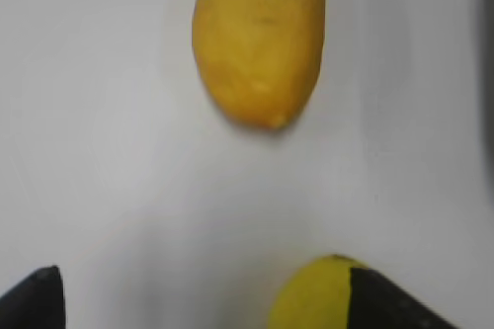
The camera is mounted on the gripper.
Q1. Which gripper-frame move puts the fingers right at the pale yellow bumpy fruit at [261, 0]?
A1. 2.4 cm to the right, 6.7 cm up and 11.2 cm forward, relative to the hand.

